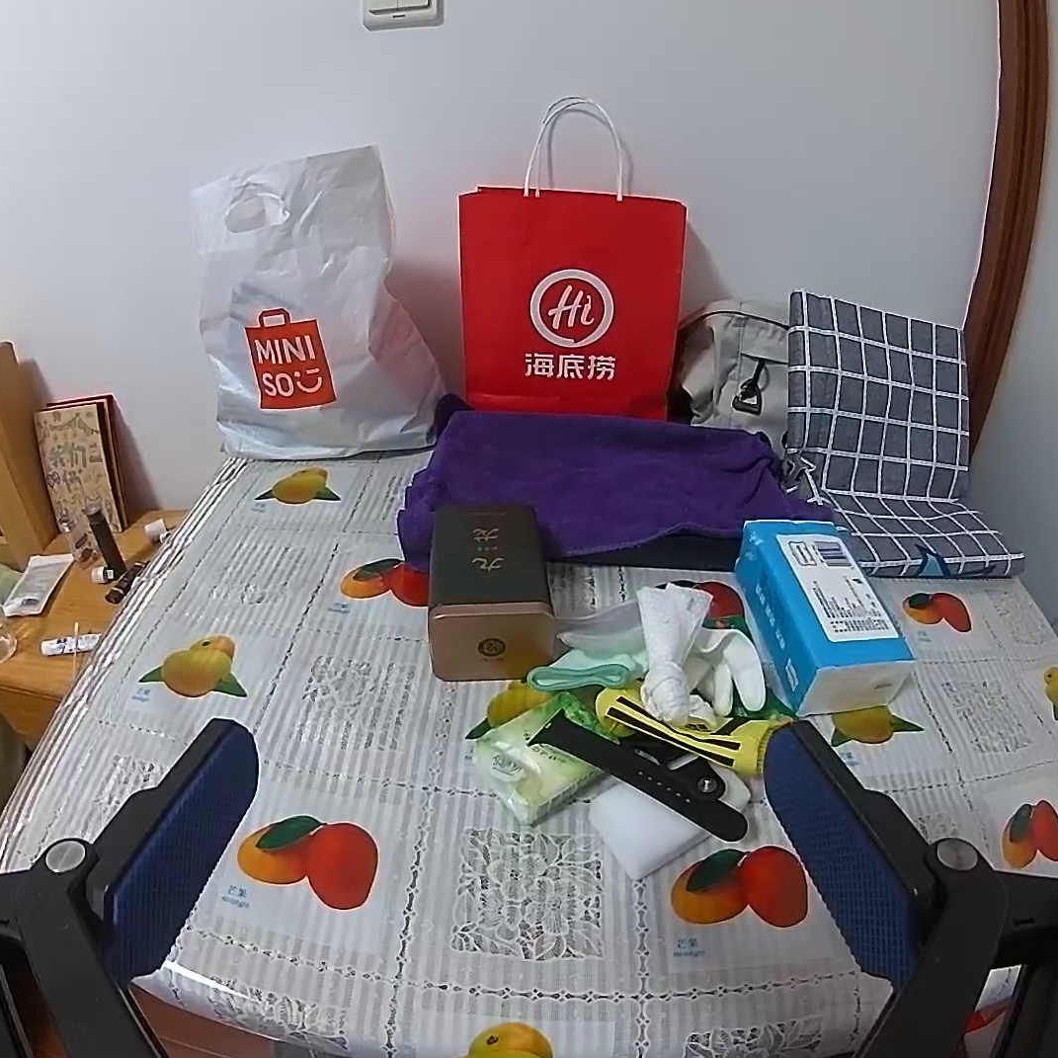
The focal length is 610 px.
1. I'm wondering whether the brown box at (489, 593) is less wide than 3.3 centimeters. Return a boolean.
false
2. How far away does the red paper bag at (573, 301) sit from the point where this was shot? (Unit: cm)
Its depth is about 58.1 centimeters.
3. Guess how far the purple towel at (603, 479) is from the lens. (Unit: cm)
60.8 centimeters from the camera.
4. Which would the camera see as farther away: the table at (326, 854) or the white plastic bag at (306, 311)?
That's the white plastic bag.
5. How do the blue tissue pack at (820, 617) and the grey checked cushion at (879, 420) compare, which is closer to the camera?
That would be the blue tissue pack.
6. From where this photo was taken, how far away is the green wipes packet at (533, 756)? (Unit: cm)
The depth is 33.9 centimeters.
